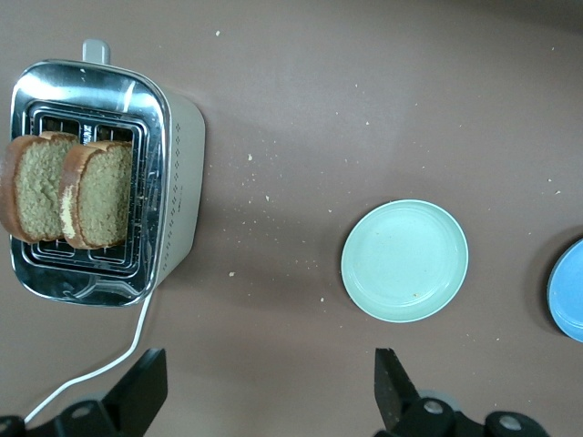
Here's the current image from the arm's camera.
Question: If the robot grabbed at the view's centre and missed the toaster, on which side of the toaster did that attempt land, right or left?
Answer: right

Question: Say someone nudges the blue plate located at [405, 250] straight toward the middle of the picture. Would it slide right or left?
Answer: left

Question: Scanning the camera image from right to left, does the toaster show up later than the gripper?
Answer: yes

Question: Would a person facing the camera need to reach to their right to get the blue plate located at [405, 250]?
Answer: no

